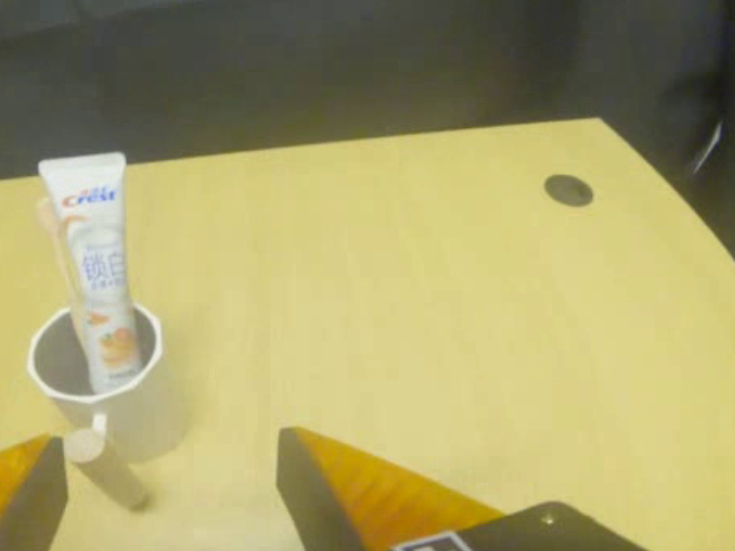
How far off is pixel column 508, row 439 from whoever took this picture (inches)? 13 in
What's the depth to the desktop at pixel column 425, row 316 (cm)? 40 cm
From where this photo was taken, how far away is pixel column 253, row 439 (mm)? 316 mm
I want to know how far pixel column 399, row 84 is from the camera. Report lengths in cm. 61 cm
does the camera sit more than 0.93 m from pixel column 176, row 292 nope
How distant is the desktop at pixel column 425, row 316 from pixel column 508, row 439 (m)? 0.13 m
